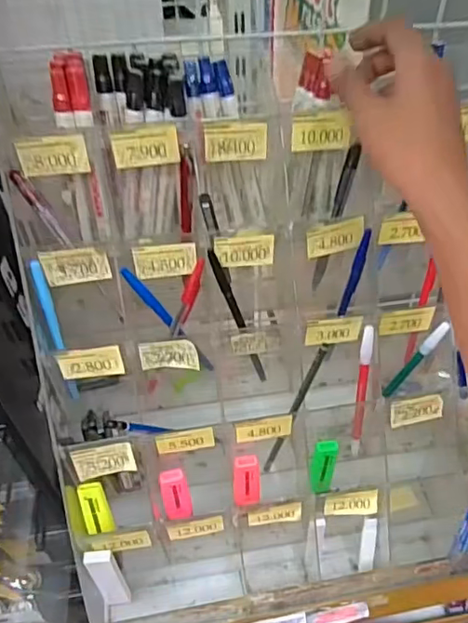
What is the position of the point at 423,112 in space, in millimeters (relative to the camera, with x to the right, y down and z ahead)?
(126, -124, 373)

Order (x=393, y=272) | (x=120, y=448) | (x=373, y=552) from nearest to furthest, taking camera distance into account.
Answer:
(x=120, y=448), (x=373, y=552), (x=393, y=272)

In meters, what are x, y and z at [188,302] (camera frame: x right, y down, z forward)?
(-0.039, -0.001, 0.487)

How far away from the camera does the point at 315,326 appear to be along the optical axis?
474 millimetres

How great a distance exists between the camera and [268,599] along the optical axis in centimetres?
47.6

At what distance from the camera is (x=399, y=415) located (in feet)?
1.59

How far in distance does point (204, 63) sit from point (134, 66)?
5.9 centimetres

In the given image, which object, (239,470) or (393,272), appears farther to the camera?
(393,272)

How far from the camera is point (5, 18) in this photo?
1.618 ft

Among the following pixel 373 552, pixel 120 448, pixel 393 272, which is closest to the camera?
pixel 120 448

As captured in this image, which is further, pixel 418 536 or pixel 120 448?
pixel 418 536

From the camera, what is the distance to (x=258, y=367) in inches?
21.06

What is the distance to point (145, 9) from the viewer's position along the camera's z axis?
512mm

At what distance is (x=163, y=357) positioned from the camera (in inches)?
18.33

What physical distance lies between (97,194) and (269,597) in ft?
1.34

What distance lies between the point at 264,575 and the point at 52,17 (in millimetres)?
561

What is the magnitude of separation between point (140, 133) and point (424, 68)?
215 millimetres

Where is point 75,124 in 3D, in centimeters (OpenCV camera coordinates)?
(-12.3, -13.9, 47.1)

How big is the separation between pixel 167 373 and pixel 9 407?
202 millimetres

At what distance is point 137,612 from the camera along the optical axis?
0.52 metres

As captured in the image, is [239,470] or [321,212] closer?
[239,470]

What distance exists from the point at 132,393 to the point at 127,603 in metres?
0.23

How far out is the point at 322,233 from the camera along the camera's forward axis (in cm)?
48.1
